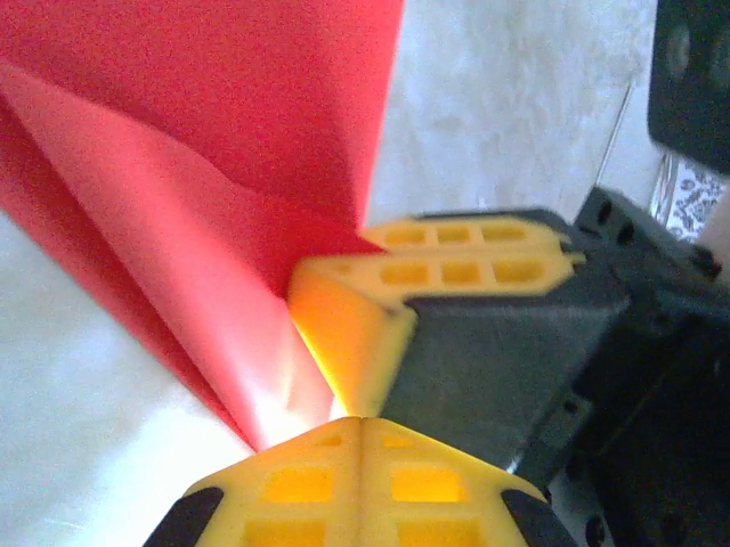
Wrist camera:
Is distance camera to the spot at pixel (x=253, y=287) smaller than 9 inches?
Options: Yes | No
Yes

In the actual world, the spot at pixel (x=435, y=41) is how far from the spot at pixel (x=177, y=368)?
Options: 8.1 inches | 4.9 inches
4.9 inches

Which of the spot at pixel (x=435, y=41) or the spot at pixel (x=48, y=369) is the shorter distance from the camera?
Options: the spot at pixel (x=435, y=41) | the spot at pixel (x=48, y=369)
the spot at pixel (x=48, y=369)

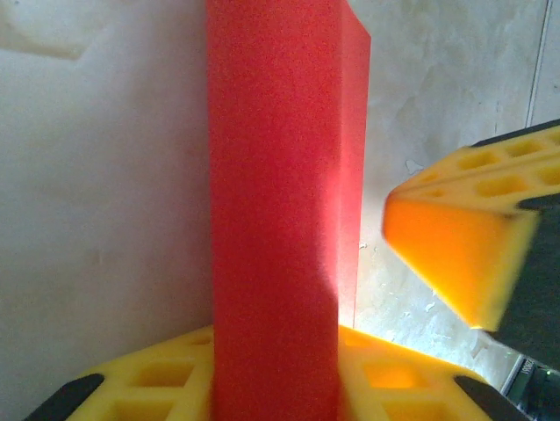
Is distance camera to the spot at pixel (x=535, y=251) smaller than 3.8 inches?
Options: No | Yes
Yes

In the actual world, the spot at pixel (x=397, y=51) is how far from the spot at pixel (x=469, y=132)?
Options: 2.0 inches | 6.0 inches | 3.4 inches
3.4 inches

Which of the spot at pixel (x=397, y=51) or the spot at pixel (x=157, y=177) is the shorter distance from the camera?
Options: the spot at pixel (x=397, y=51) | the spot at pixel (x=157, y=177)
the spot at pixel (x=157, y=177)

